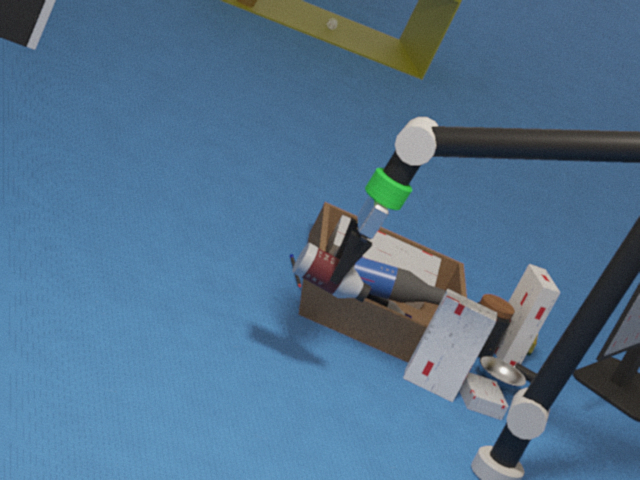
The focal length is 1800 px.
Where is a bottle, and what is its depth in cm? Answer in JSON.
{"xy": [322, 273], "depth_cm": 283.9}
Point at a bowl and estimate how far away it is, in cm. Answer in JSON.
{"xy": [501, 373], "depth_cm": 328.7}
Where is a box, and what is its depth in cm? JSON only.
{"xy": [483, 396], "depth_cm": 310.1}
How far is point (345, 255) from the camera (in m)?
2.81
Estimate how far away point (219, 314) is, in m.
3.00
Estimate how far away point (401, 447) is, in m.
2.85
